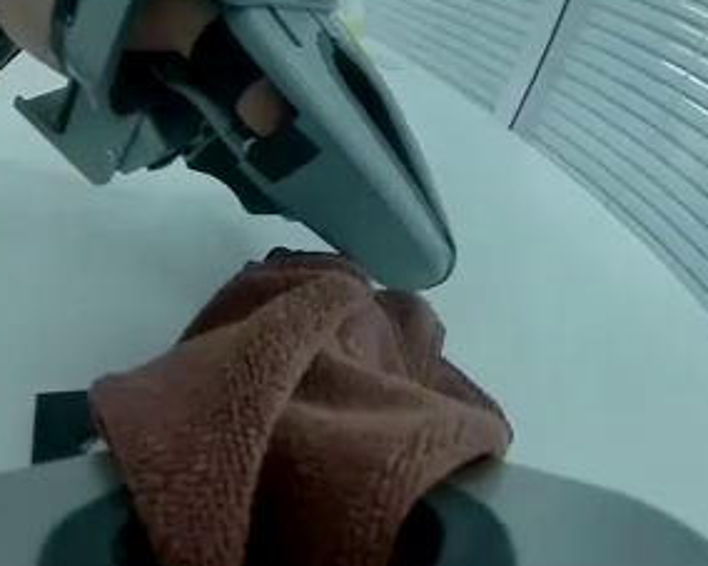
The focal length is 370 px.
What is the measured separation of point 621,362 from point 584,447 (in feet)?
0.283

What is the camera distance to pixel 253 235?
0.230 meters

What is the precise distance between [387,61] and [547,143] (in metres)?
0.330

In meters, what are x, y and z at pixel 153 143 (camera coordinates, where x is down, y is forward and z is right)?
(-0.046, 0.108, -0.067)

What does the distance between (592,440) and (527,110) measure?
1.407 ft

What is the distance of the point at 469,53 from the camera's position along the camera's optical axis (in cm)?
52.1

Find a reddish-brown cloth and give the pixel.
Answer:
[292, 427]

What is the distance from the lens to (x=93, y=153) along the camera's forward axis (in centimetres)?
11.1

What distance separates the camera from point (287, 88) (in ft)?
0.285

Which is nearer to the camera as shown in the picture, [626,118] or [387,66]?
[626,118]

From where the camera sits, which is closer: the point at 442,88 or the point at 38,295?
the point at 38,295

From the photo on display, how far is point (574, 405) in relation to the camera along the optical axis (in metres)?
0.208

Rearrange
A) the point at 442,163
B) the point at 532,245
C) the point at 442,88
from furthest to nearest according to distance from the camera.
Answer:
the point at 442,88 > the point at 442,163 > the point at 532,245

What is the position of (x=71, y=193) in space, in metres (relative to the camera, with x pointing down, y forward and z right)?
(-0.059, 0.210, -0.195)

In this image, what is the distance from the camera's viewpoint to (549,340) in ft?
0.785

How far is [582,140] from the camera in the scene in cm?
41.4

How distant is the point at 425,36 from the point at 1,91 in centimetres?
66.6

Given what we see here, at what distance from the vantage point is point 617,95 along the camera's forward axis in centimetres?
36.1
